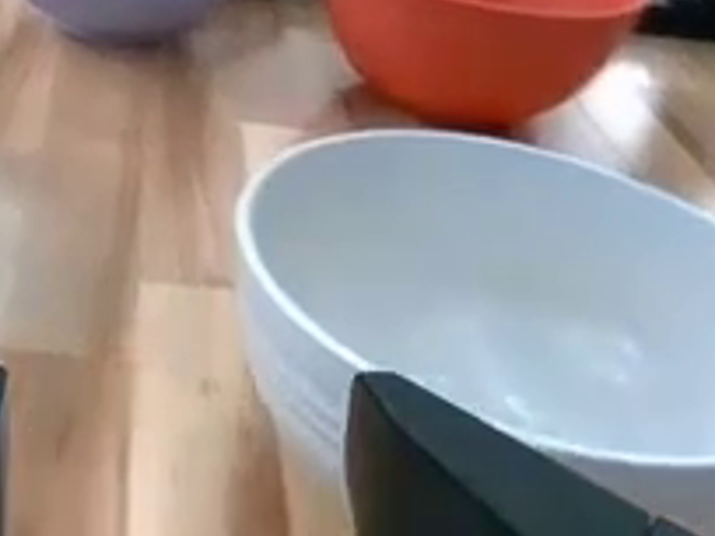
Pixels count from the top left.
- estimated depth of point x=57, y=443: 31 centimetres.
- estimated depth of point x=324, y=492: 32 centimetres.
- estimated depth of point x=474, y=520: 8 centimetres.
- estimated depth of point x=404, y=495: 10 centimetres.
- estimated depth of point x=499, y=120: 55 centimetres.
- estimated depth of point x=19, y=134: 46 centimetres.
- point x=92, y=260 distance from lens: 39 centimetres.
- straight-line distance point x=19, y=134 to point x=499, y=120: 22 centimetres.
